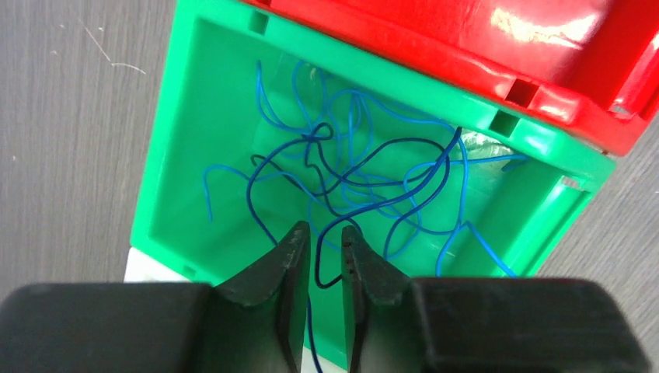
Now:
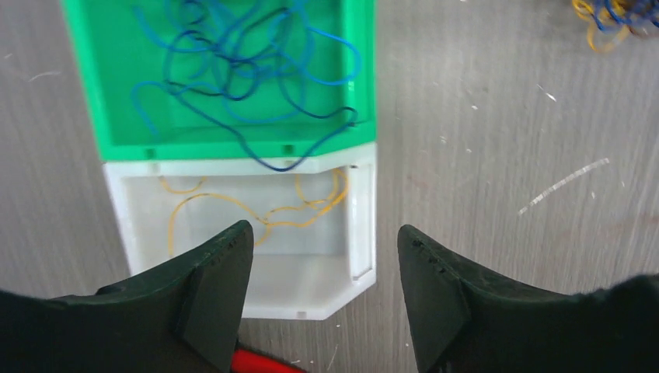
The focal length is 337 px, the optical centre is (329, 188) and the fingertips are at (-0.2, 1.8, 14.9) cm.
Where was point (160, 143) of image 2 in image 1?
[205, 264]
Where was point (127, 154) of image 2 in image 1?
[162, 257]
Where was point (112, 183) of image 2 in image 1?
[129, 270]
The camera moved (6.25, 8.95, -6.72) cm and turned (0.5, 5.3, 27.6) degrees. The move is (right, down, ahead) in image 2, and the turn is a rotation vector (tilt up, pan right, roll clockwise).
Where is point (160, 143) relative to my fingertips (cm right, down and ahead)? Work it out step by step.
In image 1: (205, 264)
Lens distortion: small
With the camera's turn undone = (205, 264) rotated by (-0.5, -5.3, -27.6) degrees = (222, 328)
Parallax in y = 328 − 143 = 185 px
Pixels from centre = 328 − 188 = 140 px
Depth = (focal length × move down − pixels from centre × move ahead) ÷ parallax = (337 × 8.95 − 140 × (-6.72)) ÷ 185 = (3016.15 − (-940.8)) ÷ 185 = 3956.95 ÷ 185 = 21.4 cm
Right of the camera = (x − centre x) × depth ÷ focal length = (160 − 329) × 21.4 ÷ 337 = -10.7 cm
Down from the camera = (y − centre y) × depth ÷ focal length = (143 − 188) × 21.4 ÷ 337 = -2.9 cm
From the fingertips = (right, down, depth) − fingertips = (-10.7, -2.9, 21.4) − (-0.2, 1.8, 14.9) = (-10.5, -4.7, 6.5) cm
Between the fingers? no
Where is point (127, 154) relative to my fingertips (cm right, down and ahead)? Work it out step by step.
In image 1: (162, 257)
Lens distortion: small
With the camera's turn undone = (162, 257) rotated by (-0.5, -5.3, -27.6) degrees = (177, 344)
Parallax in y = 344 − 154 = 190 px
Pixels from centre = 344 − 188 = 156 px
Depth = (focal length × move down − pixels from centre × move ahead) ÷ parallax = (337 × 8.95 − 156 × (-6.72)) ÷ 190 = (3016.15 − (-1048.32)) ÷ 190 = 4064.47 ÷ 190 = 21.4 cm
Right of the camera = (x − centre x) × depth ÷ focal length = (127 − 329) × 21.4 ÷ 337 = -12.8 cm
Down from the camera = (y − centre y) × depth ÷ focal length = (154 − 188) × 21.4 ÷ 337 = -2.2 cm
From the fingertips = (right, down, depth) − fingertips = (-12.8, -2.2, 21.4) − (-0.2, 1.8, 14.9) = (-12.6, -4.0, 6.5) cm
Between the fingers? no
